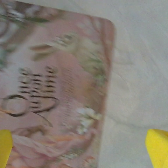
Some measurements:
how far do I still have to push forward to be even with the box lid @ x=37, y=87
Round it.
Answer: Roughly 7 centimeters ahead of the tips.
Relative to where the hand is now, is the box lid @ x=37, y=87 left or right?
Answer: Left!
